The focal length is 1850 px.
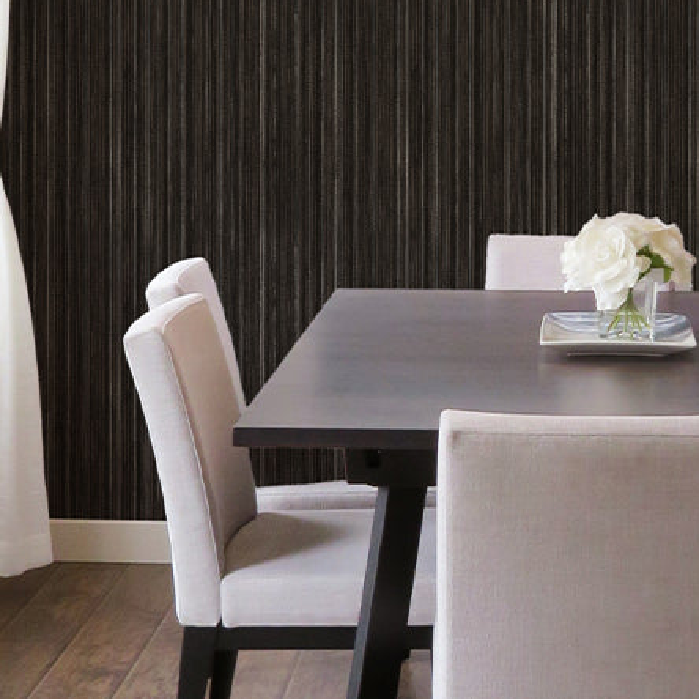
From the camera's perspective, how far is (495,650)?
2.08 meters

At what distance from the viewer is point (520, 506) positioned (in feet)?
6.62

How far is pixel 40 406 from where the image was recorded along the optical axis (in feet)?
14.9

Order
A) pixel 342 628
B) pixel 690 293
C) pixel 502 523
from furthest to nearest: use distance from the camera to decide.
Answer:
pixel 690 293 → pixel 342 628 → pixel 502 523

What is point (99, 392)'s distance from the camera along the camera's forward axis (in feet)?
15.7

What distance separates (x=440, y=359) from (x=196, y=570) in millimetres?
514

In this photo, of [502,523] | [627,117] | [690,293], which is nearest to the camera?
[502,523]

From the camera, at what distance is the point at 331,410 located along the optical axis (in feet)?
7.96

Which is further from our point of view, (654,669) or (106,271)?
(106,271)

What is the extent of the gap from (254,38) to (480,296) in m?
1.23

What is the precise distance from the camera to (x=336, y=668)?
12.7ft

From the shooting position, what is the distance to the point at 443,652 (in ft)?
6.88

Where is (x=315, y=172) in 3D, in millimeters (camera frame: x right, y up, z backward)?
(-86, 450, -4696)

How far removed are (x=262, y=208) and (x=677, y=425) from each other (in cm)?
281

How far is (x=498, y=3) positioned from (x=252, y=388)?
3.79 feet

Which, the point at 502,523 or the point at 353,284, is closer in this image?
the point at 502,523

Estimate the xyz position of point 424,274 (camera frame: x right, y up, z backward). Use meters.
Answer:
(0.19, 0.19, -4.72)

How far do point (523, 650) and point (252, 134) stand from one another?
2804 millimetres

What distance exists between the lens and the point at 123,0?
4668 millimetres

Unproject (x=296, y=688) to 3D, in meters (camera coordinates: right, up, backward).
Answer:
(-0.11, -0.68, -3.71)

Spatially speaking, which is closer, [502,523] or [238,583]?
[502,523]

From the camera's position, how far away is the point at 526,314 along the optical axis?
3.51 m

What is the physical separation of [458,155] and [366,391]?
86.1 inches
